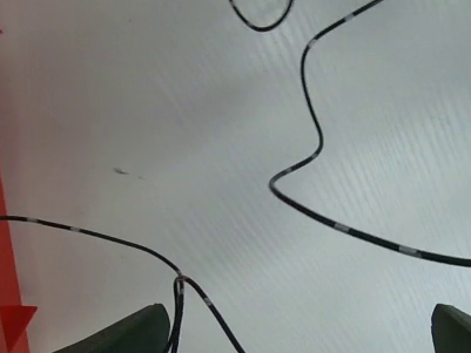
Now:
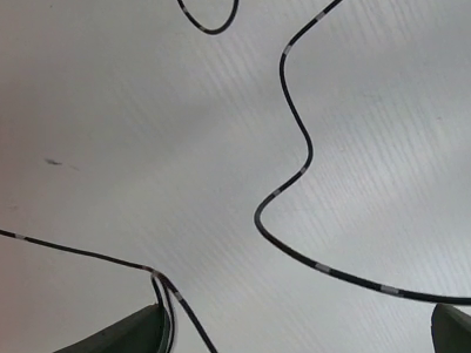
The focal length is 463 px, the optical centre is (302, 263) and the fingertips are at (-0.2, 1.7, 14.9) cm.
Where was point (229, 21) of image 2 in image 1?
[281, 19]
